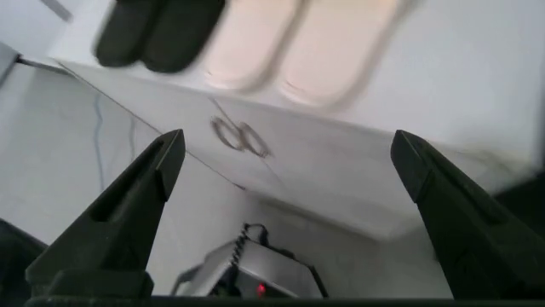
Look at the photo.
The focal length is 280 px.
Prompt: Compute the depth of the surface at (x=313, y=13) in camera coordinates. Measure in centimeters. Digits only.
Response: 32.9

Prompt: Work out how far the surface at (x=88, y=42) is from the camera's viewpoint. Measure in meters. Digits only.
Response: 0.448

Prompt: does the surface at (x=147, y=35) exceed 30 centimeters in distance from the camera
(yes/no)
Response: yes

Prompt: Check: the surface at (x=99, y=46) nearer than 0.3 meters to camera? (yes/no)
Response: no

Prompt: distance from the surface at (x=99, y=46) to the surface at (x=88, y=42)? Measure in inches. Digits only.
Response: 2.1

